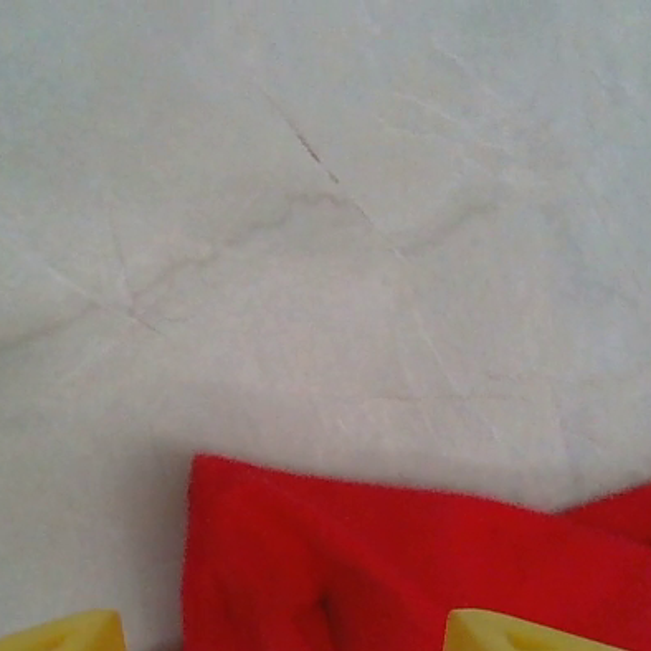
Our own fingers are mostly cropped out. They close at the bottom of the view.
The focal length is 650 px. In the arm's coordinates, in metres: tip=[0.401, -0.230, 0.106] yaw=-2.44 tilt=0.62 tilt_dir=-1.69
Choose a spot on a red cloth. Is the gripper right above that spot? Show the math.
Red cloth: pixel (324, 585)
Where the gripper would land: (132, 521)
Gap right in the picture ≈ 0.046 m
Gap up in the picture ≈ -0.020 m
Picture right, in the arm's axes = (cos(yaw), sin(yaw)) = (cos(-2.44), sin(-2.44)) = (-0.764, -0.645)
Picture up, in the arm's axes = (-sin(yaw), cos(yaw)) = (0.645, -0.764)
Move = gap right × picture right + gap up × picture up = 0.046 × (-0.764, -0.645) + (-0.020) × (0.645, -0.764) = (-0.048, -0.014) m
Goal = tip + move = (0.401, -0.230) + (-0.048, -0.014) = (0.353, -0.244) m
Length of the move = √((-0.048)² + (-0.014)²) = 0.050 m
Lined up (within 0.02 m)? 0.050 ≥ 0.02, so no
